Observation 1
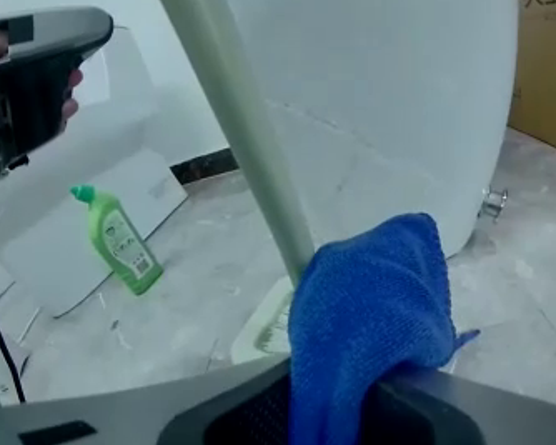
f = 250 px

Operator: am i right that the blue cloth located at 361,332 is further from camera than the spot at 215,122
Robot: no
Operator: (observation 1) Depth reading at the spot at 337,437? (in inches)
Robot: 2.8 inches
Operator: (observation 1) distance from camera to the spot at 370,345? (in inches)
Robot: 2.9 inches
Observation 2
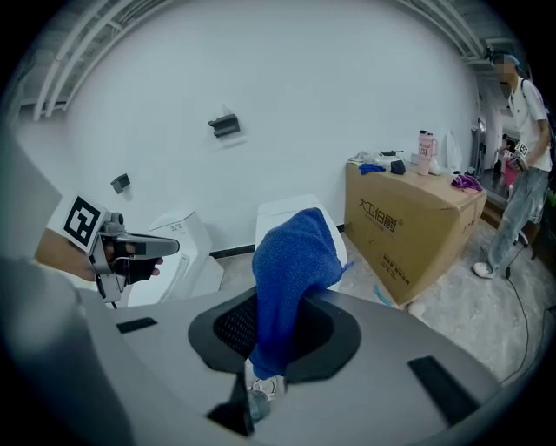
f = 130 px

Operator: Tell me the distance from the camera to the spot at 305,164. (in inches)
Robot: 35.0 inches
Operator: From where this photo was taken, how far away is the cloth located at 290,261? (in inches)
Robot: 3.4 inches
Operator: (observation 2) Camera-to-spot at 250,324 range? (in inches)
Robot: 3.1 inches
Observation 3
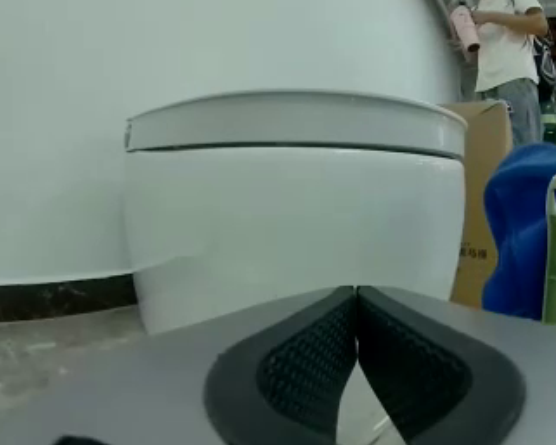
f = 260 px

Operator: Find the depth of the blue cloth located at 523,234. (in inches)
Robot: 4.9 inches
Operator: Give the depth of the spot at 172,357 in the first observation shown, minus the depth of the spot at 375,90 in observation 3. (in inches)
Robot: -42.7 inches
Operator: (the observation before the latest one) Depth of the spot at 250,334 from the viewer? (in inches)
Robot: 3.1 inches
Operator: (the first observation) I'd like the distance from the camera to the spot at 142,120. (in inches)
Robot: 28.4 inches
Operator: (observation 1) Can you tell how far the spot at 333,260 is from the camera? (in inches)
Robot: 3.6 inches
